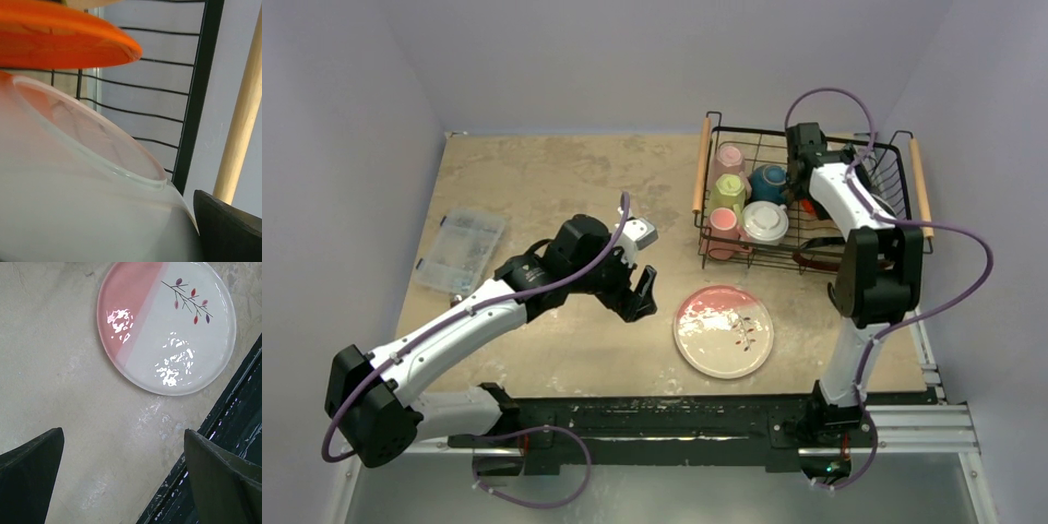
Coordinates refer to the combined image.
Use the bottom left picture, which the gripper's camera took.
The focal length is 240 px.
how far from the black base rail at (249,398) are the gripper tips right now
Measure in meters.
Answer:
0.297
